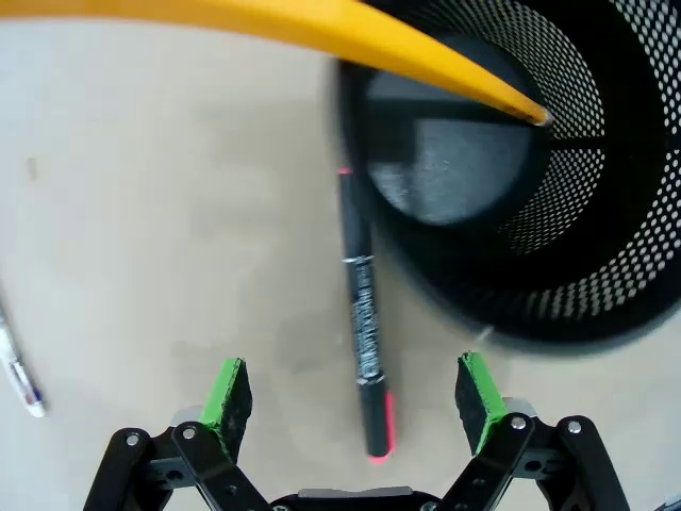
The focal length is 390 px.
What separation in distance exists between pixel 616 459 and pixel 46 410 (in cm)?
36.3

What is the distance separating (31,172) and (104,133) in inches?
2.13

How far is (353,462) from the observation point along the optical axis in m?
0.174

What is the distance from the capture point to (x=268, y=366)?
163 millimetres

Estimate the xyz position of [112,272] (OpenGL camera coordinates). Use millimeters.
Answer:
(-105, -5, -157)

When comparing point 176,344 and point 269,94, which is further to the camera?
point 176,344

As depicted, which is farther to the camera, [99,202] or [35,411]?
[35,411]

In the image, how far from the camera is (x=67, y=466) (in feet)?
0.640

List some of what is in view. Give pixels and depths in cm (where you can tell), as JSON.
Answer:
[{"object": "holder", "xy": [553, 287]}, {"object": "silvery pen", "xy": [20, 377], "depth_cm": 17.3}, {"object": "orange-yellow pencil", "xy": [319, 27]}, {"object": "marker", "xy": [362, 319], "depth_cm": 14.9}]

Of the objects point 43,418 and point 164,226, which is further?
point 43,418

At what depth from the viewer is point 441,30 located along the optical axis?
4.64 inches

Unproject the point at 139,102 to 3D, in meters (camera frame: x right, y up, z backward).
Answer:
(-0.084, 0.066, -0.139)

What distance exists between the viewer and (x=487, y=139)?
0.446ft

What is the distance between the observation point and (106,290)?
159 millimetres

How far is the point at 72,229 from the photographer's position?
0.502 feet

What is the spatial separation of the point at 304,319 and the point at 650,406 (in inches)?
8.19

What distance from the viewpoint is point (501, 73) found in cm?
12.3

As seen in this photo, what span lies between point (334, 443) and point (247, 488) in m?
0.101
